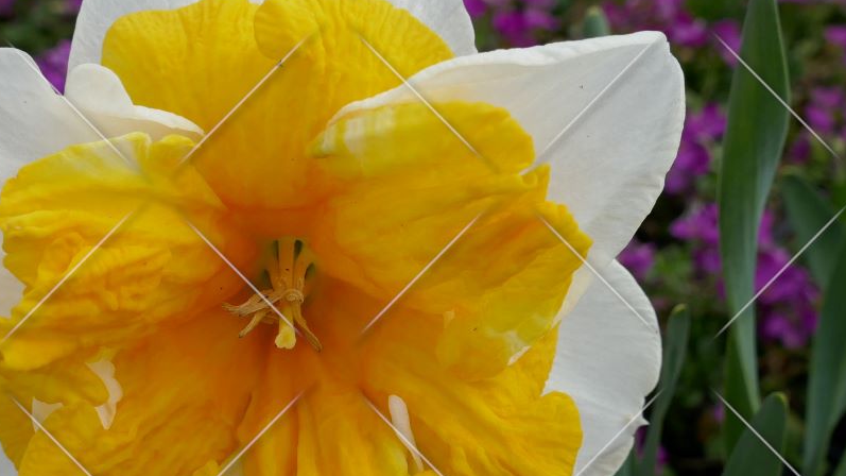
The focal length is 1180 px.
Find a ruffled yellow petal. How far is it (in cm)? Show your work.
Location: (265, 80)
Edges: (132, 98), (447, 50)
Span in pixels = √((447 − 132)² + (98 − 50)²) = 319 px
True span ≈ 3.7 cm
Distance = focal length × true span / span in pixels = 1180 × 3.7 / 319 = 13.7 cm
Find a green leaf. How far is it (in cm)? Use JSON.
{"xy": [750, 172], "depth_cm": 18.5}
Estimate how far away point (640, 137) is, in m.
0.133
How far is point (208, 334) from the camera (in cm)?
15.0
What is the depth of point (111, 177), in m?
0.129
